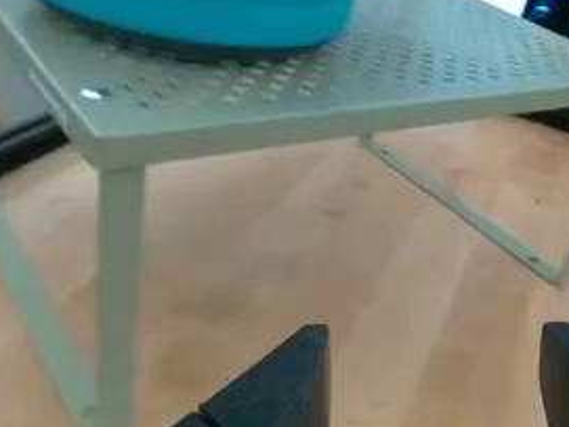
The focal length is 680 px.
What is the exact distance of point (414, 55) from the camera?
1.087 ft

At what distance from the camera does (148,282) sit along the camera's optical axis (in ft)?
1.308

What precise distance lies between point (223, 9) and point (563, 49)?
241 millimetres

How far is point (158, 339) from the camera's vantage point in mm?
359

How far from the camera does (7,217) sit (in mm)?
435

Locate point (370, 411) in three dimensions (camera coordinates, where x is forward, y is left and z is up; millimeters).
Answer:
(333, -43, -98)

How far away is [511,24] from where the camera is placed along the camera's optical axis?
1.393 feet

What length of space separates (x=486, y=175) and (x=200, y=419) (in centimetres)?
54.3

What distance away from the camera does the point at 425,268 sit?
0.448 meters

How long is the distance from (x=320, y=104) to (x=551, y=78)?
0.486 feet

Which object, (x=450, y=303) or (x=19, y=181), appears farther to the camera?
(x=19, y=181)

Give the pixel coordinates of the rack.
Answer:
(324,53)

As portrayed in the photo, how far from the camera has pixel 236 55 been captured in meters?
0.268

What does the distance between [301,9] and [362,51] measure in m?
0.065

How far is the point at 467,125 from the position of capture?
2.192ft

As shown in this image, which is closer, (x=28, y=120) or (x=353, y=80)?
(x=353, y=80)

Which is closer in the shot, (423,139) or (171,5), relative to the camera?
(171,5)

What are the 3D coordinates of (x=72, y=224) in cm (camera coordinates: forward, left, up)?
(43.7, 12.9, -0.7)
